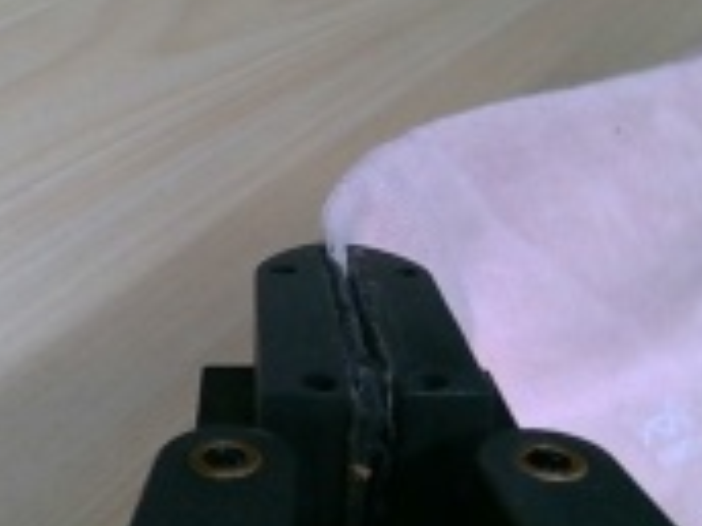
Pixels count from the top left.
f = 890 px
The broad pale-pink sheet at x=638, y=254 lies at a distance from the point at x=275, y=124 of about 15.0 centimetres.
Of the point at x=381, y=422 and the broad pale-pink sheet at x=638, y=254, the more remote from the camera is the broad pale-pink sheet at x=638, y=254.
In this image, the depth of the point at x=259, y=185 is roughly 24.8 centimetres.
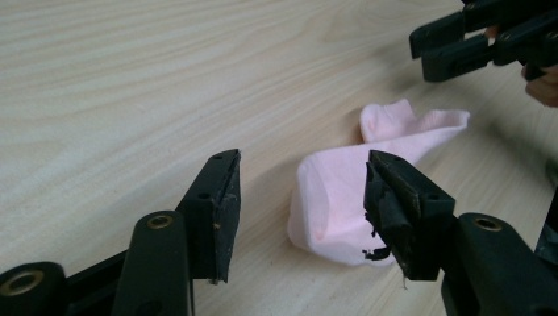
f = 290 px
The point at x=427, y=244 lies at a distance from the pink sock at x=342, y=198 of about 10.1 centimetres.
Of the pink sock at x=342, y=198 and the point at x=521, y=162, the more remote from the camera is the point at x=521, y=162.
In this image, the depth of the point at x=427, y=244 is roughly 7.3 centimetres.
